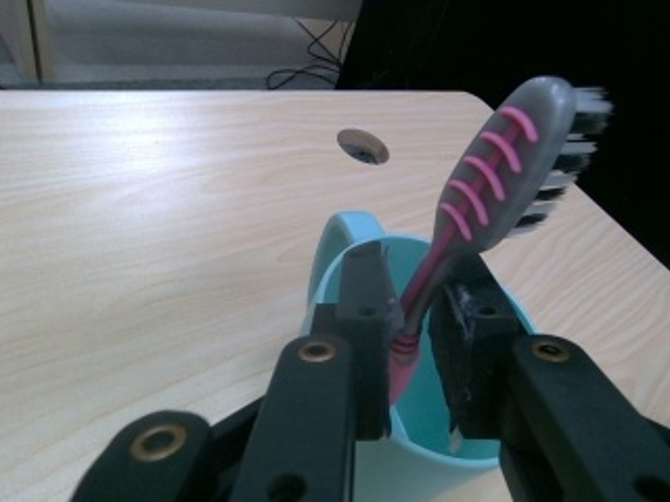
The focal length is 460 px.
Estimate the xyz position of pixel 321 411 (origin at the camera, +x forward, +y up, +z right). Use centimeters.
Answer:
(5.9, -2.1, -0.2)

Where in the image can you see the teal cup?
[340, 245]

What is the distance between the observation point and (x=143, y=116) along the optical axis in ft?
1.089

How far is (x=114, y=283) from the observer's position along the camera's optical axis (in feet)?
0.777

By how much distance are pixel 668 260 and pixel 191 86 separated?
147.8 cm

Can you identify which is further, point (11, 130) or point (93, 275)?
point (11, 130)

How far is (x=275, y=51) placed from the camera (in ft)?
6.386

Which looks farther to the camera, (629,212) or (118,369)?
(629,212)

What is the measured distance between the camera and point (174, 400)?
0.681 ft

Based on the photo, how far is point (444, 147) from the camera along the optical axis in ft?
1.492

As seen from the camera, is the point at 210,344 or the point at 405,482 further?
the point at 210,344

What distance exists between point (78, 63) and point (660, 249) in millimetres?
1679

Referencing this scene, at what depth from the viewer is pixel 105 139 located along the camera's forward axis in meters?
0.305

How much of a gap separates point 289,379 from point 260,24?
7.430 ft

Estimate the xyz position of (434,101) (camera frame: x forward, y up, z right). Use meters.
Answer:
(0.520, 0.173, 0.116)

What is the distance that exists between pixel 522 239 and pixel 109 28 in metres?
1.736

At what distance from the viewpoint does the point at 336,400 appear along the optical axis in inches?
2.38

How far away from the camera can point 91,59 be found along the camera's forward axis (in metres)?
1.484
